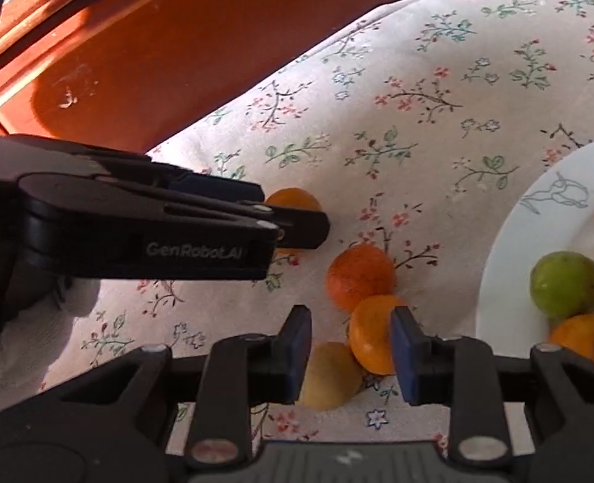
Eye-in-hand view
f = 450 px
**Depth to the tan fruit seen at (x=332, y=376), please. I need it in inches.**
About 7.1 inches.

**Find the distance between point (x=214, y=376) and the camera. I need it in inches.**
About 3.2 inches.

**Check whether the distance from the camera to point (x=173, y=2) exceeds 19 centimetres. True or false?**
True.

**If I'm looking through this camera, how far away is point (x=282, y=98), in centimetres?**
About 33.3 centimetres.

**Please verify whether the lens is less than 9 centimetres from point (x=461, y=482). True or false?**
True.

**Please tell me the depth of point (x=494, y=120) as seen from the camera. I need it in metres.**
About 0.243 metres.

